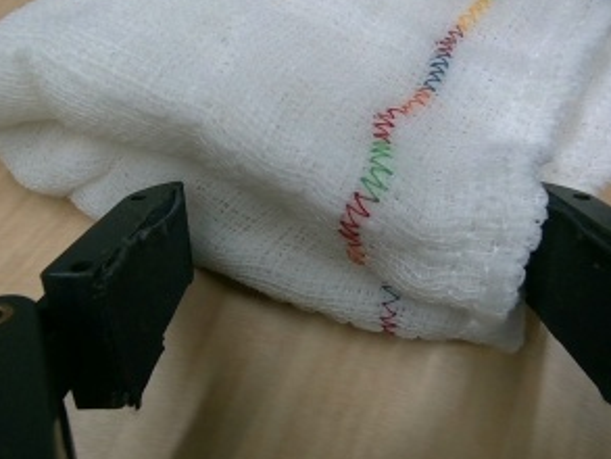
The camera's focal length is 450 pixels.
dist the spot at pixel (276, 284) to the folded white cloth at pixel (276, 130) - 3.0 cm
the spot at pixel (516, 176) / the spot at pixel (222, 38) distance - 6.0 cm
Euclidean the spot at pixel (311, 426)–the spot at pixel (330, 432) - 0.4 cm
